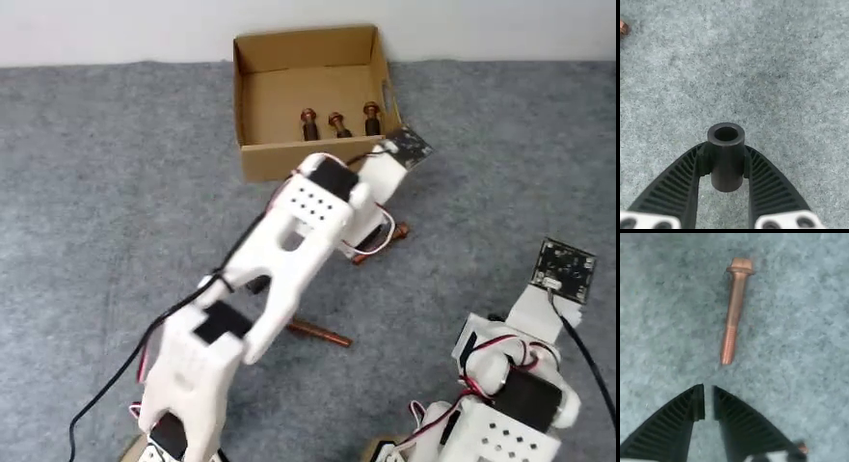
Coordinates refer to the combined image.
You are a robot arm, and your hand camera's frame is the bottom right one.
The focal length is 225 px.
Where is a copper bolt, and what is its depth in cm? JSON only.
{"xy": [734, 313], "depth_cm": 16.3}
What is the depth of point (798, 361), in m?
0.18
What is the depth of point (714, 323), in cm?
17.4
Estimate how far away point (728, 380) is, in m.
0.18
